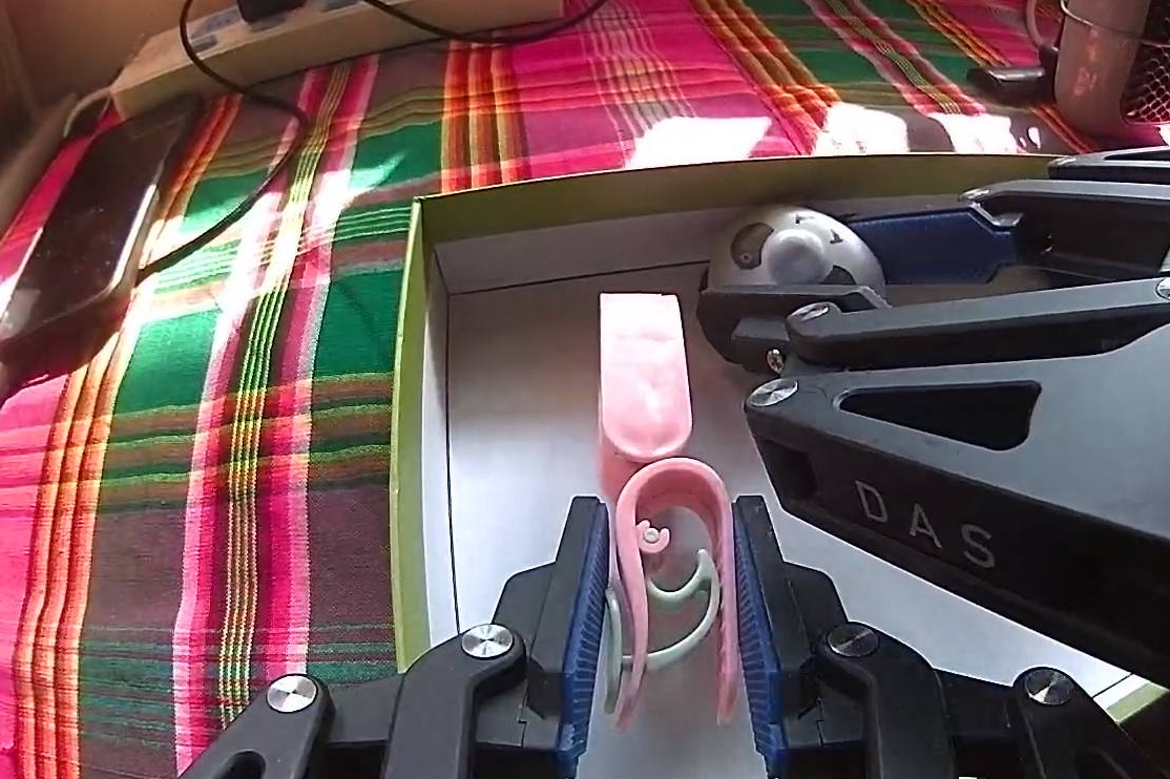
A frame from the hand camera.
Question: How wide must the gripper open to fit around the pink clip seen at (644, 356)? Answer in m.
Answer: 0.018 meters

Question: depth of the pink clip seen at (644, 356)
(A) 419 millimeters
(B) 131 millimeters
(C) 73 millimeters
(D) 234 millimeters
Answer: (B) 131 millimeters

